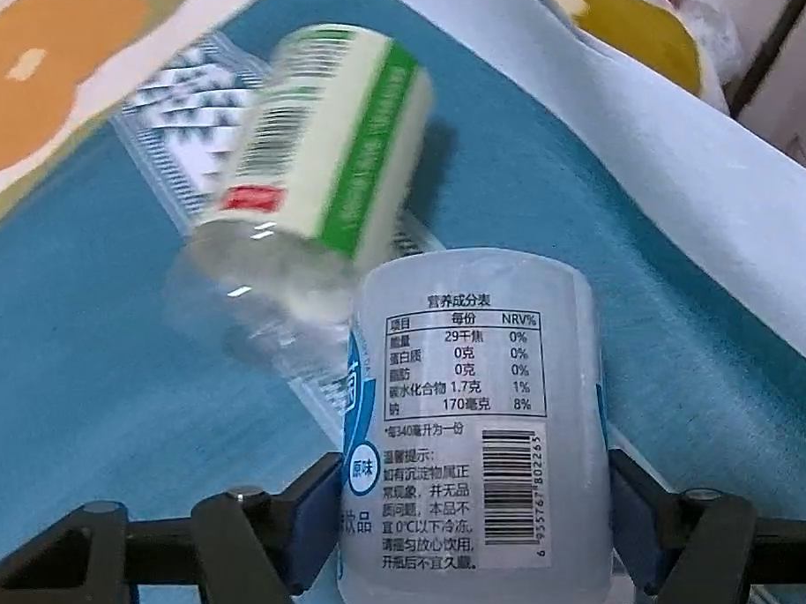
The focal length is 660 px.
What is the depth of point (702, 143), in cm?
18.1
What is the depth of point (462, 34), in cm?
26.6
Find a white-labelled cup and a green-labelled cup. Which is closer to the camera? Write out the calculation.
White-labelled cup: at (476, 436), depth ≈ 11.9 cm
Green-labelled cup: at (321, 154), depth ≈ 17.4 cm
Comparison: 11.9 < 17.4
Closer to the camera: white-labelled cup
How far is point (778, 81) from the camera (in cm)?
67.4
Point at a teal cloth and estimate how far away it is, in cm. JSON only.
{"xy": [47, 410], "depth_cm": 20.2}
